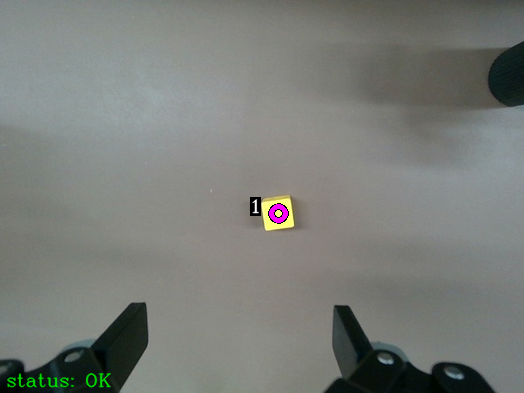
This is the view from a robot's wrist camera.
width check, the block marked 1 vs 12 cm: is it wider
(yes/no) No.
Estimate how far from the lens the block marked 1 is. 53.2 cm.
